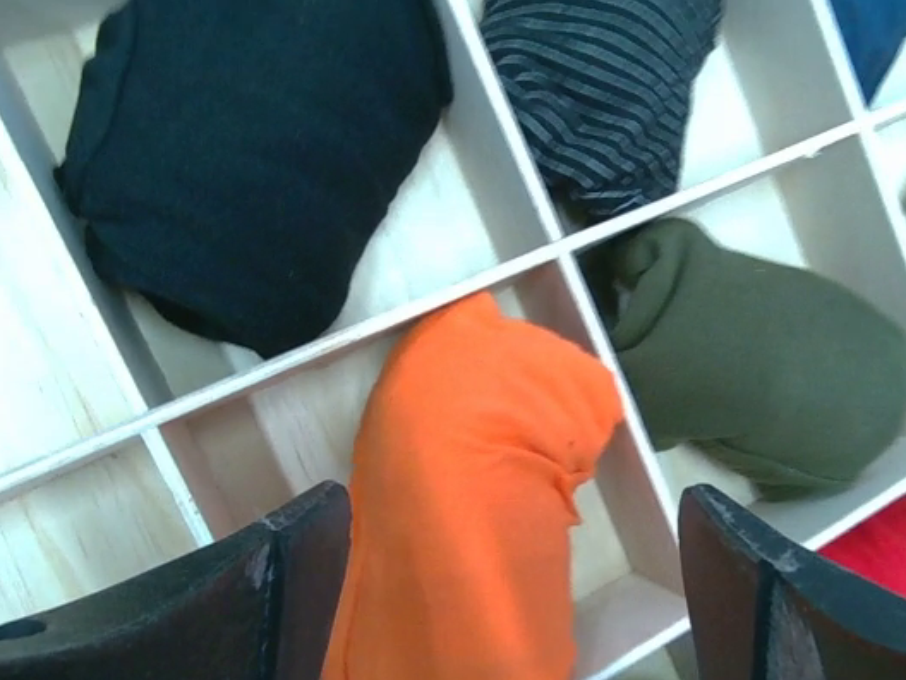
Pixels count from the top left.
To centre the cloth at pixel (x=265, y=86) in the shot, which way should the camera pan, right or left? left
Assuming grippers parked at each side edge of the image and the closer one picks things up, will the left gripper pick up the cloth at pixel (x=265, y=86)? yes
